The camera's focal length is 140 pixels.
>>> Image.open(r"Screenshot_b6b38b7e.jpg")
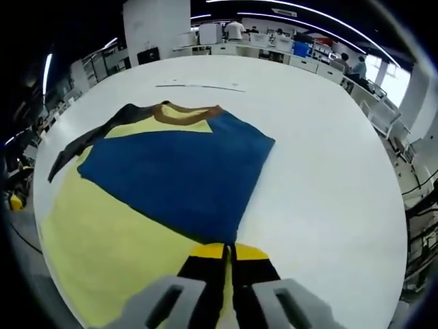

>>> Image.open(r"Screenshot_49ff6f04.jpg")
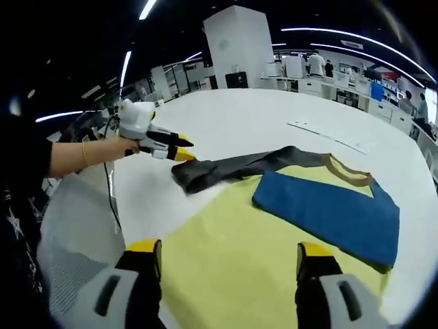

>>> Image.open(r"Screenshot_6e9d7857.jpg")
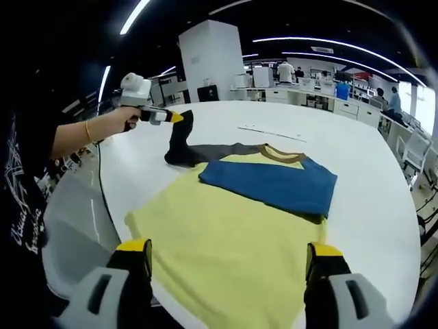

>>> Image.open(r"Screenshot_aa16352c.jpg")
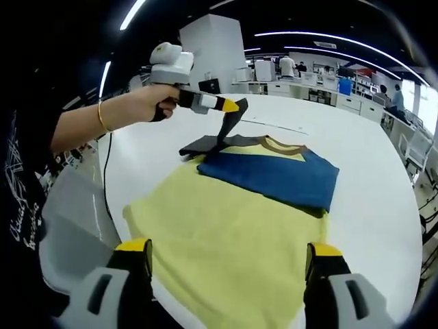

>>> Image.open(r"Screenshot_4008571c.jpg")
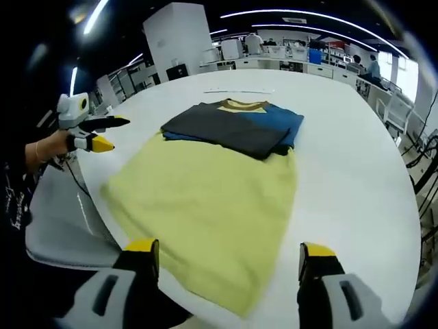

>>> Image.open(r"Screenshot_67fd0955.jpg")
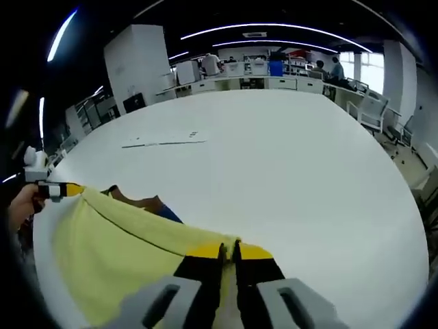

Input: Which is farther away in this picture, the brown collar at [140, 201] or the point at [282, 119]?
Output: The point at [282, 119]
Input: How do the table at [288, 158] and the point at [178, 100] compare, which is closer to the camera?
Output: The table at [288, 158]
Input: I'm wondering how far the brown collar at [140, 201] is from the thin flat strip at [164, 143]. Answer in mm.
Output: 167 millimetres
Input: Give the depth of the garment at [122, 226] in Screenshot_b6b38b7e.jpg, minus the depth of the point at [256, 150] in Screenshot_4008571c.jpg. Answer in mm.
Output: -108 millimetres
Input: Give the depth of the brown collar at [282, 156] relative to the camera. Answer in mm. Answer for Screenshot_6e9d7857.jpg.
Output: 371 millimetres
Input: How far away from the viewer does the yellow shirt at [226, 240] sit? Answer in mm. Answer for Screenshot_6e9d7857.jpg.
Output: 218 millimetres
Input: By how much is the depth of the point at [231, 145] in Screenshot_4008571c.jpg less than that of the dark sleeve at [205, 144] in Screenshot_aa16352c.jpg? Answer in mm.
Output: 176 millimetres
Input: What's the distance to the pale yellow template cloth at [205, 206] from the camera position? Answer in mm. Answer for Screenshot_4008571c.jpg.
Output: 188 millimetres
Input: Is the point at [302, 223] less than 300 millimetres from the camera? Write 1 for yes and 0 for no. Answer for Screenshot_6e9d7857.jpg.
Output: 1
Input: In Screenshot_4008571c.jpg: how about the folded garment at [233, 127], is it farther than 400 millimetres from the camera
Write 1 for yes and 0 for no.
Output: 0
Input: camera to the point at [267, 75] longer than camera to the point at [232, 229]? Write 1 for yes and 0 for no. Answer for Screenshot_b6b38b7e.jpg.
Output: 1
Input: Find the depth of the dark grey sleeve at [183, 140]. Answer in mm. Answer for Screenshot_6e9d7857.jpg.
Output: 408 millimetres
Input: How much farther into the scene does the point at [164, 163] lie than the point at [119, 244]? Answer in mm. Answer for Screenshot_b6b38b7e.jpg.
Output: 48 millimetres
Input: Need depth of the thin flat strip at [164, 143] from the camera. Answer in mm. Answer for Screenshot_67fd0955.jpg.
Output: 302 millimetres
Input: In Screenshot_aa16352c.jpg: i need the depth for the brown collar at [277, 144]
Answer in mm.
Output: 376 millimetres
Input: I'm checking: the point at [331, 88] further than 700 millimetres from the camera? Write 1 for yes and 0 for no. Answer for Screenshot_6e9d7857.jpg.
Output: 1
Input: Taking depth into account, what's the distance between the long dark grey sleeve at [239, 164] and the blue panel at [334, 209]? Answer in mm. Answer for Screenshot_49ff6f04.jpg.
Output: 211 millimetres
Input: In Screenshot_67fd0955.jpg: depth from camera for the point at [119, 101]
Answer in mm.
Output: 2183 millimetres
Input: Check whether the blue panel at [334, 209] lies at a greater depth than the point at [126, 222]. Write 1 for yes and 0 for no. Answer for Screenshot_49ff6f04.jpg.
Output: 0
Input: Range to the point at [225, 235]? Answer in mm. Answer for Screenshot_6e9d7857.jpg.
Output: 224 millimetres
